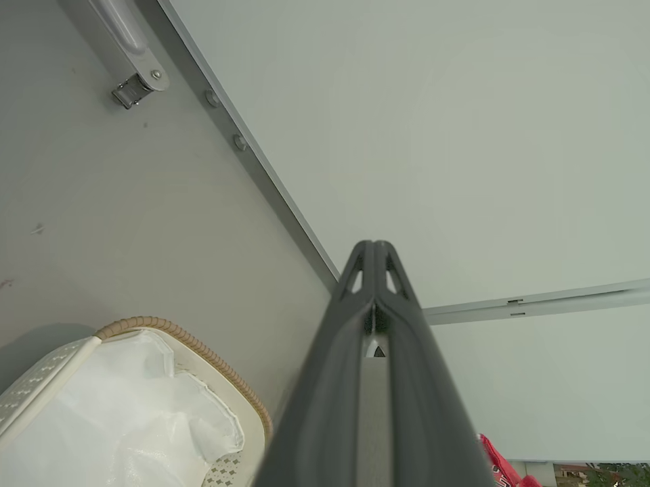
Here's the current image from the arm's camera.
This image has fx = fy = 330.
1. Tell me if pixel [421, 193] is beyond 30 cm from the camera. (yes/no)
yes
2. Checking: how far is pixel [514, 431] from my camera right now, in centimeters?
roughly 113.5 cm
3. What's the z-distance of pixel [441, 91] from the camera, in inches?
roughly 21.8 in
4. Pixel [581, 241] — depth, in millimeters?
roughly 630 mm
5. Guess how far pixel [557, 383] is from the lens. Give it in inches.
roughly 35.8 in
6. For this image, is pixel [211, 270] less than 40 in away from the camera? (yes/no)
yes
